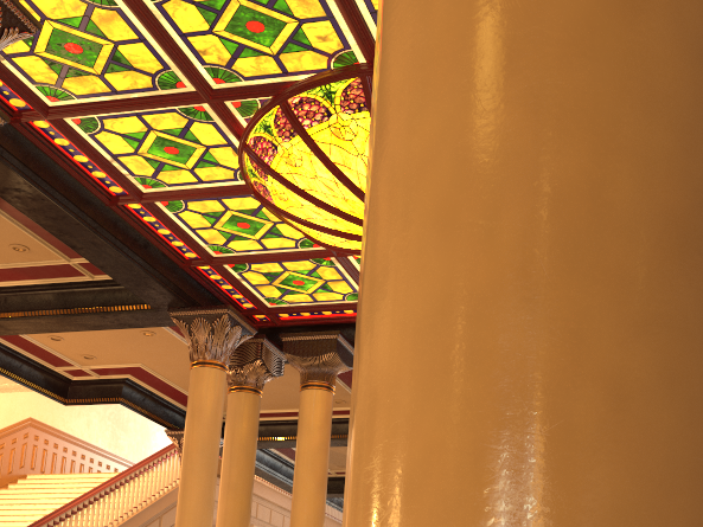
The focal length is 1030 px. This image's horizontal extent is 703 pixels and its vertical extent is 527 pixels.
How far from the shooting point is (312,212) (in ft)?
27.1

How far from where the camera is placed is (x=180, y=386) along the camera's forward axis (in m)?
14.2

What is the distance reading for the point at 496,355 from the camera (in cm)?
72

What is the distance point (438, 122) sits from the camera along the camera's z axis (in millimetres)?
834

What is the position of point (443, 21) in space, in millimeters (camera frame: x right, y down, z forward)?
(72, -185, 869)

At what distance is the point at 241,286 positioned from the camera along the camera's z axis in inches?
422

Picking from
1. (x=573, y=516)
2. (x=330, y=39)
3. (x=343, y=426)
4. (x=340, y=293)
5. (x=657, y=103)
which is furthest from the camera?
(x=343, y=426)

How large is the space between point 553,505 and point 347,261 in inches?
367

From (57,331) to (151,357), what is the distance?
1.75 metres

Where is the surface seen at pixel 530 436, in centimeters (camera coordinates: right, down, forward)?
(12, 11, 69)

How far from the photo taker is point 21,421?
2093 centimetres

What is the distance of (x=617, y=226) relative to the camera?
74 centimetres

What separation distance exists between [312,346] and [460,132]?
10.2m

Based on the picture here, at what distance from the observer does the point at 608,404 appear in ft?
2.26

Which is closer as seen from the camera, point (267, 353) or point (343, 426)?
point (267, 353)

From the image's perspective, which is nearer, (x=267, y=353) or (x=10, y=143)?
(x=10, y=143)

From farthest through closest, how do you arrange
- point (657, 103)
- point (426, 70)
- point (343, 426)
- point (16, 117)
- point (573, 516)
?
point (343, 426) > point (16, 117) > point (426, 70) > point (657, 103) > point (573, 516)

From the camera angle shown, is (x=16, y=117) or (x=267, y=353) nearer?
(x=16, y=117)

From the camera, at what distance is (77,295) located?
11119 millimetres

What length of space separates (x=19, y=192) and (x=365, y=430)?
8.30m

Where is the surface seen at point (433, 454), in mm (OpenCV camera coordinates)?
(57, 132, 718)

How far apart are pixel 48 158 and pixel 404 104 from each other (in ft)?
26.6

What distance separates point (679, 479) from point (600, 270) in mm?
158
